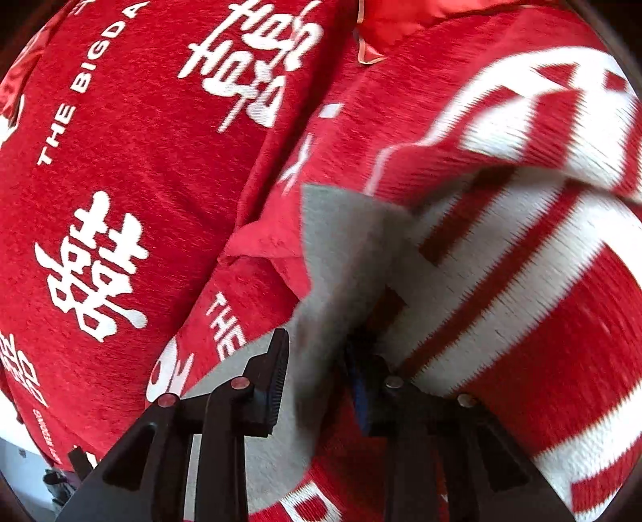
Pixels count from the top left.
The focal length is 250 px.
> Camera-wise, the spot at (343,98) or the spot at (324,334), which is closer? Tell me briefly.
The spot at (324,334) is the nearer one.
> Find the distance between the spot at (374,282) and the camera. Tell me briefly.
Looks like 10.3 centimeters.
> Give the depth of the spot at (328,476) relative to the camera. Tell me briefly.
Somewhere near 8.6 centimeters.
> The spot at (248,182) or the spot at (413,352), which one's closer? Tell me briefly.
The spot at (413,352), it seems.
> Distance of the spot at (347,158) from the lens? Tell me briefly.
13.9 centimeters.
